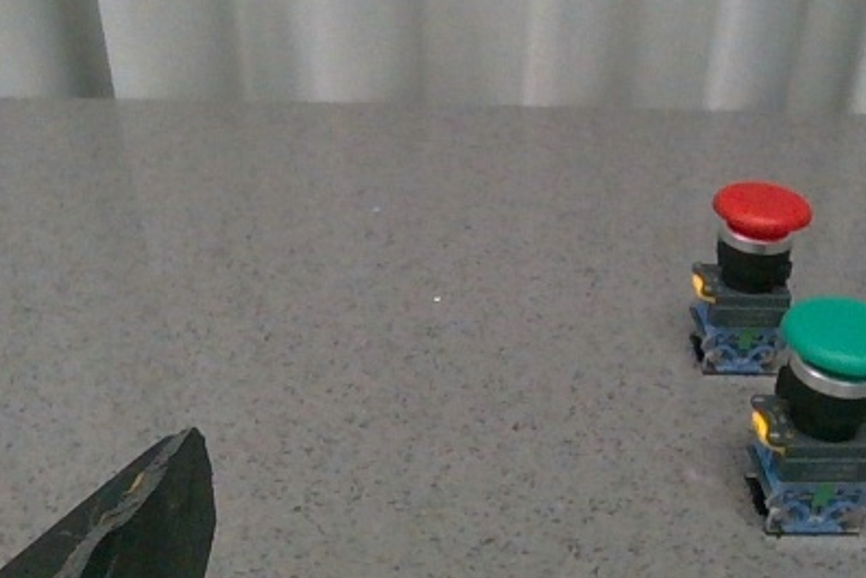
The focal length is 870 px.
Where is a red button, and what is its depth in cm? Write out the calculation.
Location: (758, 210)
Edges: (718, 211), (810, 211)
Size in pixels = 810 - 718 = 92 px
Physical size: about 3.4 cm
Distance from the camera = focal length * physical size / size in pixels = 870 * 3.4 / 92 = 32.2 cm
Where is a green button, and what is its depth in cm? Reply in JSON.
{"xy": [845, 336], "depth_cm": 26.1}
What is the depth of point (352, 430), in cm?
33.4
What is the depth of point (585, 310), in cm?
41.0
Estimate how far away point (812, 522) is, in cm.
28.6
